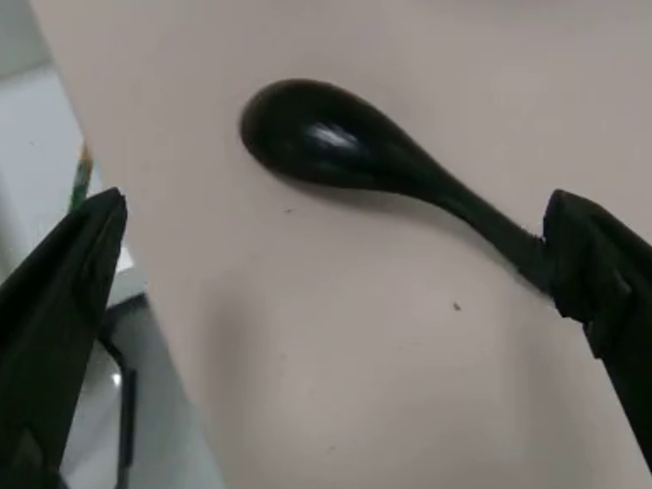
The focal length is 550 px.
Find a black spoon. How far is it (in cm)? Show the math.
Location: (321, 136)
Opposite edges: (249, 104), (516, 223)
Apparent span = √((516 − 249)² + (223 − 104)²) = 292 px
Actual span ≈ 10.7 cm
Depth = focal length × actual span ÷ apparent span = 550 × 10.7 ÷ 292 = 20.2 cm
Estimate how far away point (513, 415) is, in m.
0.20
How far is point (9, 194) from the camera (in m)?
0.60
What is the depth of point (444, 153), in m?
0.22
